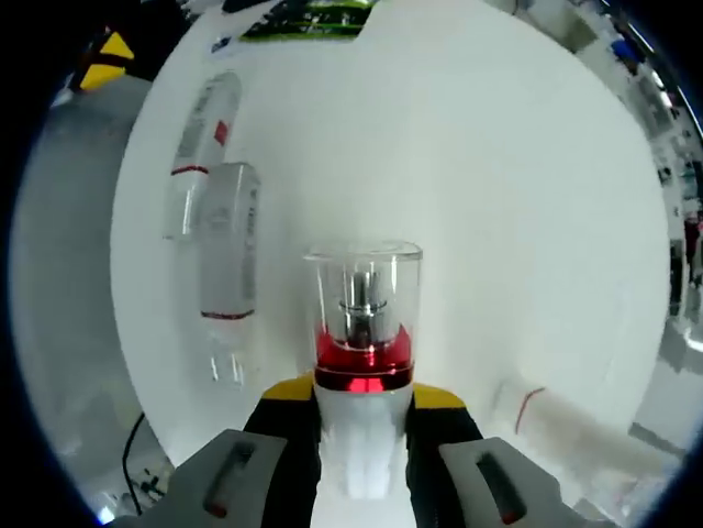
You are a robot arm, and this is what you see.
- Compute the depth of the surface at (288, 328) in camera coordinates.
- 5.2 inches
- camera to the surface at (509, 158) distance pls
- 5.4 inches
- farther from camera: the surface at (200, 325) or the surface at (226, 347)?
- the surface at (200, 325)
